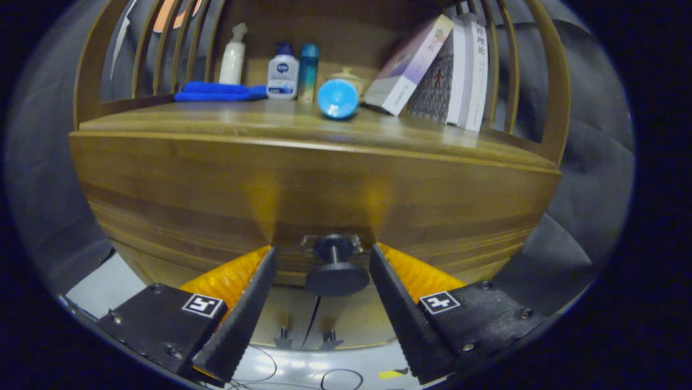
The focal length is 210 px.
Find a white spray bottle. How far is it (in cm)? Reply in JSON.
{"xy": [233, 56], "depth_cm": 36.3}
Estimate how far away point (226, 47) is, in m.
0.360
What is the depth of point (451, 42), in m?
0.253
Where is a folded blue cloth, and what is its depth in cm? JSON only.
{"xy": [216, 89], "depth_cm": 31.3}
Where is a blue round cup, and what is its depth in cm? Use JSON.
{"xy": [338, 97], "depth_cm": 17.0}
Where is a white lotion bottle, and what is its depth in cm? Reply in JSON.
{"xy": [283, 72], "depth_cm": 39.3}
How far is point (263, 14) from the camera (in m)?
0.362
